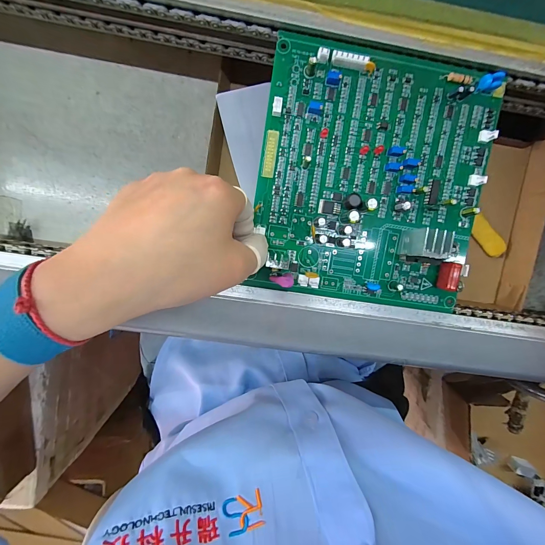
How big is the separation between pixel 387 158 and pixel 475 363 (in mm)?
181

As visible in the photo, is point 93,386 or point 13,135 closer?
point 13,135

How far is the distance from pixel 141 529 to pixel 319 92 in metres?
0.291

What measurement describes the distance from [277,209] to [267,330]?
95 mm

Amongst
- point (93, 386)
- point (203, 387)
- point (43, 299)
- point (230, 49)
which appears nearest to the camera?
point (43, 299)

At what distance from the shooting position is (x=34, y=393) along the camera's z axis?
0.474 m

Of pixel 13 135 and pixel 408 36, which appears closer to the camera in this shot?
pixel 408 36

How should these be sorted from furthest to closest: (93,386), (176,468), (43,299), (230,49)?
(93,386) > (230,49) > (176,468) > (43,299)

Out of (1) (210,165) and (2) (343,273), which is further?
(1) (210,165)

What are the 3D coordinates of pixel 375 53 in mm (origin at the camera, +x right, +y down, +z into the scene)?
(77, -165, 218)

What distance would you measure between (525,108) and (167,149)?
344mm

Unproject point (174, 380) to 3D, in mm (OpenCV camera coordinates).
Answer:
(-123, 135, 361)

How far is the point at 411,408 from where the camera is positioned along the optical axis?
2.029ft

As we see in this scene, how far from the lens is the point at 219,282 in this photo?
0.158 meters

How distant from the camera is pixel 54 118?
302 millimetres

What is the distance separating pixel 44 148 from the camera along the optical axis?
306 mm

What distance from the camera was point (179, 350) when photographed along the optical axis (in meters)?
0.364

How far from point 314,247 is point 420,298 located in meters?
0.100

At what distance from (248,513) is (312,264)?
0.543 feet

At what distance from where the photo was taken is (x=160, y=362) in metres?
0.394

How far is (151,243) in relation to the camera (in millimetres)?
139

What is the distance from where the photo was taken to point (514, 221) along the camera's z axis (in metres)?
0.340

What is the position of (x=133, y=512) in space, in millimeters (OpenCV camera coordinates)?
(-72, 125, 151)
